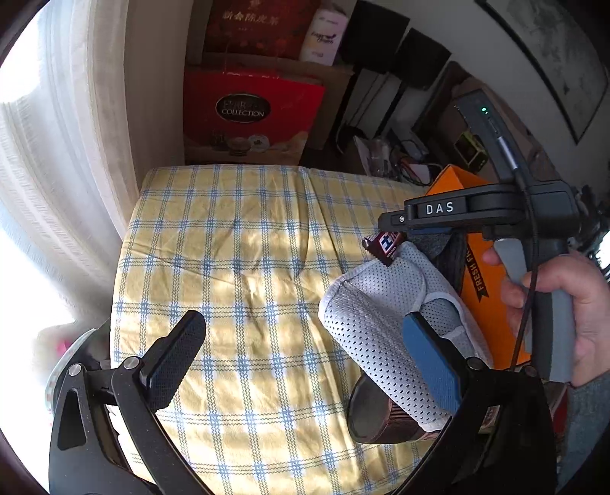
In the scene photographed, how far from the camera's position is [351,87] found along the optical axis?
2.050 feet

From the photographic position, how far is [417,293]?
0.212m

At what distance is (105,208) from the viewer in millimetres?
212

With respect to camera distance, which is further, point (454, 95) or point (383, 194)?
point (454, 95)

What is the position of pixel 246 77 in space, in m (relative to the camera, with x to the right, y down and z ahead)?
(-0.107, -0.323, 0.355)

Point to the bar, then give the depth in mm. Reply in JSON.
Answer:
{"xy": [385, 246], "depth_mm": 239}

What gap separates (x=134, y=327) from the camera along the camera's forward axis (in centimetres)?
15.4

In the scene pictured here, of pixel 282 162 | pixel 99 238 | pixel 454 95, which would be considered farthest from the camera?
pixel 454 95

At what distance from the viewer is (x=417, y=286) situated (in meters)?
0.216

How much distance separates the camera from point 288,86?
15.26 inches

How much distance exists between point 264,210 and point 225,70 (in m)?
0.331

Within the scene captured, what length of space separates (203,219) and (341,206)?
167 millimetres

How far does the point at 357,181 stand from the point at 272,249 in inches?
6.98

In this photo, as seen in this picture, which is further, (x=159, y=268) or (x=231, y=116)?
(x=231, y=116)

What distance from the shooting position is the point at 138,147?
20.0 cm

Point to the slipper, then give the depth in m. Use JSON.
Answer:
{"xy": [381, 324], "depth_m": 0.162}

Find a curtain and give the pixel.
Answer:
[65, 160]

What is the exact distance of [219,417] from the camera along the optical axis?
0.138 m

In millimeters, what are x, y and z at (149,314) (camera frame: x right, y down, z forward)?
(-130, 56, 164)

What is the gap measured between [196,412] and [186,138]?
512 mm
